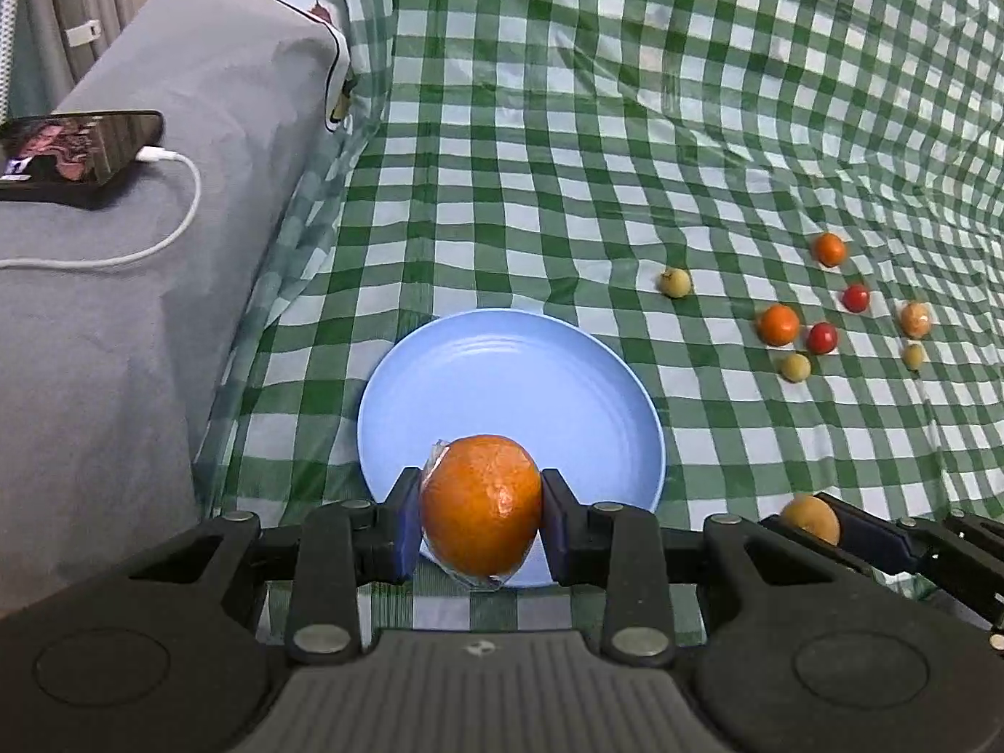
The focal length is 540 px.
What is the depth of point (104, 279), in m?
0.214
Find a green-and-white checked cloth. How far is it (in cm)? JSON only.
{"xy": [645, 120], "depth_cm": 58.1}
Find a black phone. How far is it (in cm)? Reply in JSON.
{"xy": [56, 156], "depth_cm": 22.1}
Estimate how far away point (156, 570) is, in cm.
7.2
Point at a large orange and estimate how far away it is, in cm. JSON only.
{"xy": [481, 513], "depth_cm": 12.7}
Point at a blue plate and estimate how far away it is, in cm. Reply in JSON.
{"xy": [500, 375], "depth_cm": 37.4}
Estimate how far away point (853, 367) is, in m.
0.438
